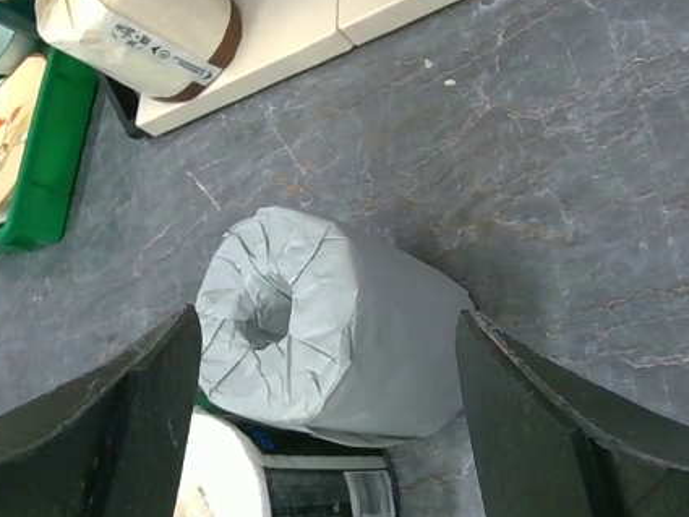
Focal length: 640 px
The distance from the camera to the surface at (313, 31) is 17.9 inches.
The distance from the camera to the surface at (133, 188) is 23.4 inches.
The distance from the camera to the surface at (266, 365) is 11.0 inches.
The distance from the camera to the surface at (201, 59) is 19.3 inches.
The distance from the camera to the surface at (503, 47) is 15.1 inches.
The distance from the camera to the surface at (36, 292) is 25.9 inches.
